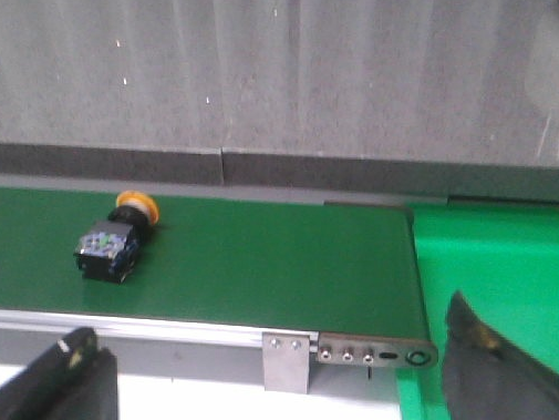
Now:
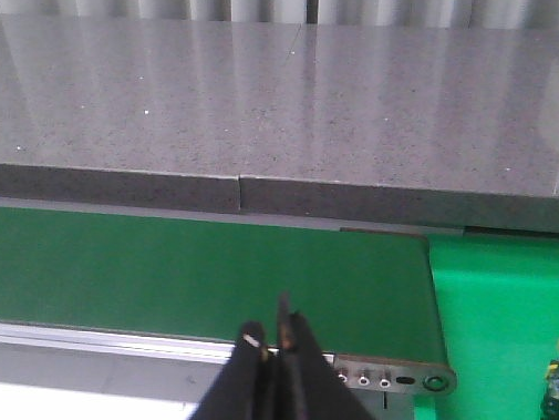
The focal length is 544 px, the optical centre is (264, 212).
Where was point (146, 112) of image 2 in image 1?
[125, 81]
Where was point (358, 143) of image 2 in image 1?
[342, 112]
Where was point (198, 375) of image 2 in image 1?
[186, 351]
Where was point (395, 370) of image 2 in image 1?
[378, 347]
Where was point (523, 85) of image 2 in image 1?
[509, 46]
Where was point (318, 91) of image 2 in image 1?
[301, 55]
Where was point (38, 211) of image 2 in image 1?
[17, 189]
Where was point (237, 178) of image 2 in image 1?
[219, 153]
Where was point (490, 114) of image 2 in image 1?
[476, 78]
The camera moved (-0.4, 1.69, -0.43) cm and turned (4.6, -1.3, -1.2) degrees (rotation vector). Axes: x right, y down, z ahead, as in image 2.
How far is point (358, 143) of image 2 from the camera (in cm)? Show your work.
Match in image 1: (342, 112)
Lens distortion: small
With the camera's turn undone = (342, 112) rotated by (-4.6, 1.3, 1.2) degrees = (355, 158)
Disparity in y = 158 − 143 = 15 px
Pixels from centre = 158 − 212 = -54 px
Depth = (focal length × move down − pixels from centre × move ahead) ÷ disparity = (544 × 1.69 − (-54) × (-0.43)) ÷ 15 = (919.36 − 23.22) ÷ 15 = 896.14 ÷ 15 = 59.7 cm
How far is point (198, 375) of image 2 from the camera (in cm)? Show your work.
Match in image 1: (186, 351)
Lens distortion: small
With the camera's turn undone = (186, 351) rotated by (-4.6, 1.3, 1.2) degrees = (193, 397)
Disparity in y = 397 − 375 = 22 px
Pixels from centre = 397 − 212 = 185 px
Depth = (focal length × move down − pixels from centre × move ahead) ÷ disparity = (544 × 1.69 − 185 × (-0.43)) ÷ 22 = (919.36 − (-79.55)) ÷ 22 = 998.91 ÷ 22 = 45.4 cm
